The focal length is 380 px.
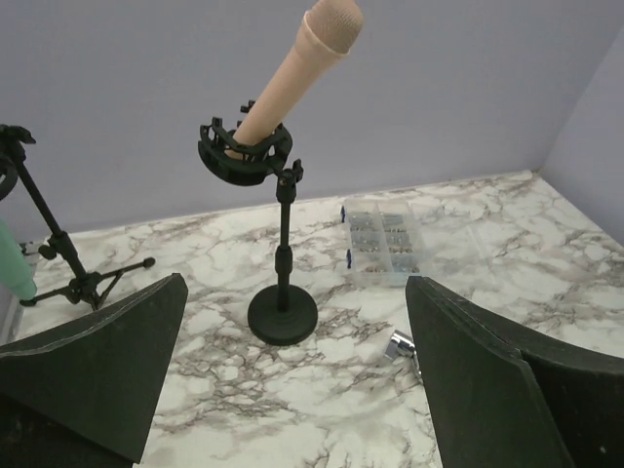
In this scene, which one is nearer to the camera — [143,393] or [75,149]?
[143,393]

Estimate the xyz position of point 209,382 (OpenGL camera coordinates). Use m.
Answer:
(-0.144, -0.197, -0.521)

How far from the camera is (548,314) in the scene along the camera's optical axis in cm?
64.3

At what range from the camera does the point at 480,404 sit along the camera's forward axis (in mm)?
87

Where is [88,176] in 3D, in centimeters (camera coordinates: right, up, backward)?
(-39.1, 10.7, -65.4)

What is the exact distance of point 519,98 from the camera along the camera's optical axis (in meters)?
0.809

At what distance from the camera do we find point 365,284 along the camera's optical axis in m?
0.664

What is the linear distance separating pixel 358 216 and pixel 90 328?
0.689 meters

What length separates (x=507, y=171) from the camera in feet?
3.147

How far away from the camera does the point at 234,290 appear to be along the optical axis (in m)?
0.636

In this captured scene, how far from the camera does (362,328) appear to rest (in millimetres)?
600

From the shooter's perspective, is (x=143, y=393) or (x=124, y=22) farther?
(x=124, y=22)

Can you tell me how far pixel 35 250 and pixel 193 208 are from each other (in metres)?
0.286

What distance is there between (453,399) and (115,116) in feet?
2.146

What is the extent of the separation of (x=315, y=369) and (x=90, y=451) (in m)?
0.484

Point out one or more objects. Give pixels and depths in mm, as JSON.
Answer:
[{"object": "microphone", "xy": [297, 68], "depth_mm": 344}]

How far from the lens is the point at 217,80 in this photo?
0.607 m

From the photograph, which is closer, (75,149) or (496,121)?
(75,149)
